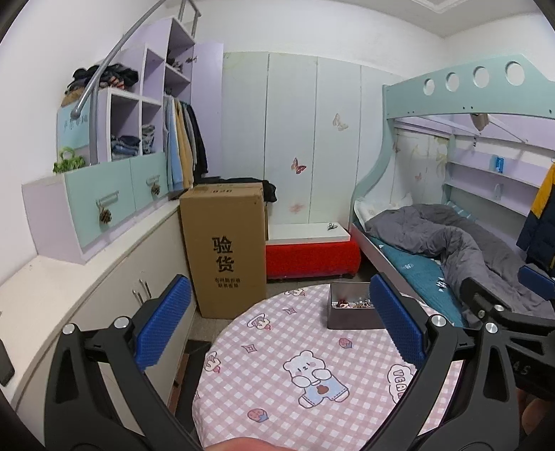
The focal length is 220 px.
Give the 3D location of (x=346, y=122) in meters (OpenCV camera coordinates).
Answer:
(0.572, -0.851, 1.632)

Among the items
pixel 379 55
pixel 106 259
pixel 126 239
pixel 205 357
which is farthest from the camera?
pixel 379 55

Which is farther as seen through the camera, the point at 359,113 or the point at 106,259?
the point at 359,113

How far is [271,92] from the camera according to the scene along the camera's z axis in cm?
151.5

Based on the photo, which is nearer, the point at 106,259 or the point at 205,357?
the point at 205,357

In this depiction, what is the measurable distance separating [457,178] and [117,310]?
2.734 metres

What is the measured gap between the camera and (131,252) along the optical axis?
2.157ft

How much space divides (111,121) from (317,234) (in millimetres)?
1583

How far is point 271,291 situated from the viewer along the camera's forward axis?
1.643 m

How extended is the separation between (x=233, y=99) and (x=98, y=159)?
1.231 m

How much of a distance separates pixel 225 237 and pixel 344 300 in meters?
0.785

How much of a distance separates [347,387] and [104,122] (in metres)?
1.047

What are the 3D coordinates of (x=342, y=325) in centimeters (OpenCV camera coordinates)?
(14.2, 22.1, 43.3)

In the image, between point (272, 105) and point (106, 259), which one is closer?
point (106, 259)

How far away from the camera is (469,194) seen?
60.79 inches

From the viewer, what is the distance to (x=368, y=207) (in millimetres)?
1790

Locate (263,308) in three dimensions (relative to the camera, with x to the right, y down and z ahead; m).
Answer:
(-0.034, 0.203, 0.512)

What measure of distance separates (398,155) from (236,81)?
1562 millimetres

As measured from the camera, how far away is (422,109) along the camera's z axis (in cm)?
109.8

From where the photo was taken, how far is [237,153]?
1.678m

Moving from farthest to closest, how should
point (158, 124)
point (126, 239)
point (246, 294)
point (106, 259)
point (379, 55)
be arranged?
1. point (379, 55)
2. point (246, 294)
3. point (158, 124)
4. point (126, 239)
5. point (106, 259)

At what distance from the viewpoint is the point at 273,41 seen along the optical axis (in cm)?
134.5

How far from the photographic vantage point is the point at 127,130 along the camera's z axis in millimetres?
796
